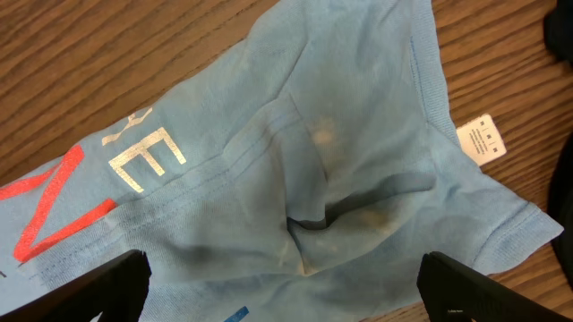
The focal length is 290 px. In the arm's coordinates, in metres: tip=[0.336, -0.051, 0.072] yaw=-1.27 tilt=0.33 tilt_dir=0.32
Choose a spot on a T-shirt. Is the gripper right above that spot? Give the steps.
T-shirt: at (285, 182)
Spot straight below the gripper: (284, 213)
Error right in the picture ≈ 0.000 m
Error up in the picture ≈ 0.016 m
Picture right, in the arm's axes = (cos(yaw), sin(yaw)) = (cos(-1.27), sin(-1.27)) = (0.296, -0.955)
Picture up, in the arm's axes = (-sin(yaw), cos(yaw)) = (0.955, 0.296)
Move = error right · picture right + error up · picture up = 0.000 · (0.296, -0.955) + 0.016 · (0.955, 0.296) = (0.015, 0.005) m
Goal = tip + move = (0.336, -0.051) + (0.015, 0.005) = (0.351, -0.046) m
Distance to move = √(0.015² + 0.005²) = 0.016 m
Lined up (within 0.02 m)? 0.016 < 0.02, so yes
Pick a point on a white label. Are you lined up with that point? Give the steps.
White label: at (478, 133)
Spot straight below the gripper: (284, 213)
Error right in the picture ≈ 0.114 m
Error up in the picture ≈ 0.042 m
Picture right, in the arm's axes = (cos(yaw), sin(yaw)) = (cos(-1.27), sin(-1.27)) = (0.296, -0.955)
Picture up, in the arm's axes = (-sin(yaw), cos(yaw)) = (0.955, 0.296)
Move = error right · picture right + error up · picture up = 0.114 · (0.296, -0.955) + 0.042 · (0.955, 0.296) = (0.074, -0.096) m
Goal = tip + move = (0.336, -0.051) + (0.074, -0.096) = (0.410, -0.147) m
Distance to move = √(0.074² + (-0.096)²) = 0.121 m
Lined up (within 0.02 m)? 0.121 ≥ 0.02, so no
